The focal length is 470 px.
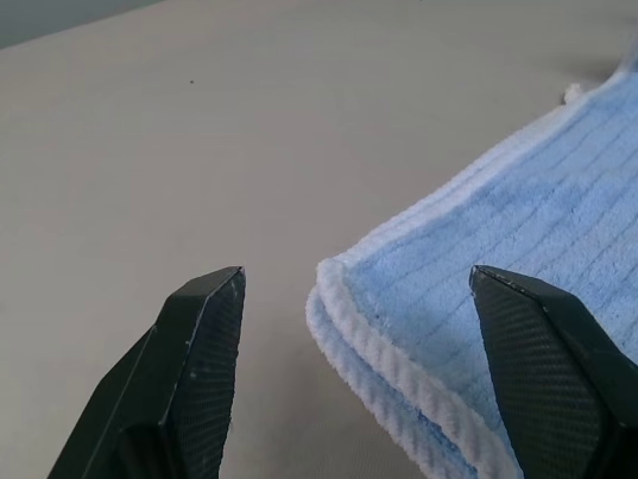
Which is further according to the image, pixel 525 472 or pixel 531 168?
pixel 531 168

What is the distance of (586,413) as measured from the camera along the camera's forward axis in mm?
62

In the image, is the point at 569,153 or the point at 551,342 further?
the point at 569,153

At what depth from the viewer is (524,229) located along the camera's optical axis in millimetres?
170

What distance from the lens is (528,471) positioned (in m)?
0.08

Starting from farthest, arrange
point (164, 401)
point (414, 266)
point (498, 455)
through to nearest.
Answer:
1. point (414, 266)
2. point (498, 455)
3. point (164, 401)

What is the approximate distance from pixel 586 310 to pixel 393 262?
0.09 meters

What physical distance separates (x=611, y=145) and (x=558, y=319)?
17.0 cm

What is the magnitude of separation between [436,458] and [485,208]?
0.10m

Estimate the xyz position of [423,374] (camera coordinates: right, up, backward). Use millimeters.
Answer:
(26, -34, -117)

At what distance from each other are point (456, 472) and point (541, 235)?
3.73 inches

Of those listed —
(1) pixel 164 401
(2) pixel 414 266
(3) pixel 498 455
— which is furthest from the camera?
(2) pixel 414 266

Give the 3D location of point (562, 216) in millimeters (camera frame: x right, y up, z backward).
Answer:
(90, 8, -172)

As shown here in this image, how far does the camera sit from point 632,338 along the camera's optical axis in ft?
0.45

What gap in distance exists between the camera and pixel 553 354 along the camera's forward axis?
0.07 m

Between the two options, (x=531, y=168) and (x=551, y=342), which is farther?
(x=531, y=168)

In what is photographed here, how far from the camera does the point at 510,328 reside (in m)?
0.09

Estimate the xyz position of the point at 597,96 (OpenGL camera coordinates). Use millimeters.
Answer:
(142, 73, -239)

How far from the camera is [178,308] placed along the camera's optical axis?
0.07 m

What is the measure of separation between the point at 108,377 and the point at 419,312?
3.83 inches

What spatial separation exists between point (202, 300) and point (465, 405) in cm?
6.8

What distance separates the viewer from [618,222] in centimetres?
16.6

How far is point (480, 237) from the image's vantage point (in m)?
0.17
